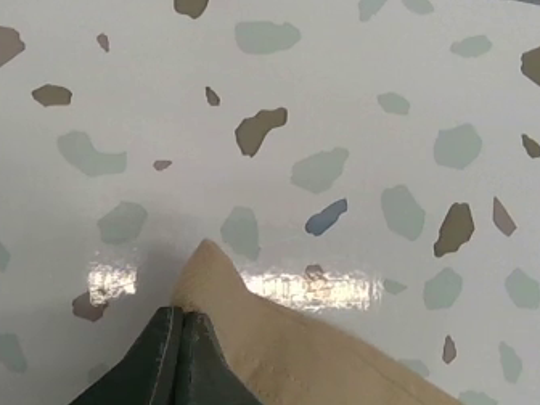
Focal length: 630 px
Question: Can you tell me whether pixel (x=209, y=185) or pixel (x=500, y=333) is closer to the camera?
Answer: pixel (x=209, y=185)

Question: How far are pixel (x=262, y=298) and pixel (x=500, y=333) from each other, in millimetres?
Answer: approximately 85 mm

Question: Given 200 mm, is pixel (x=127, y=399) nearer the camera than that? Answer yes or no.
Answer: yes

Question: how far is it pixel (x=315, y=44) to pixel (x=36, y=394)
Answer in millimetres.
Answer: approximately 131 mm

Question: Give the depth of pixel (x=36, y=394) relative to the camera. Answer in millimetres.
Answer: approximately 159 mm

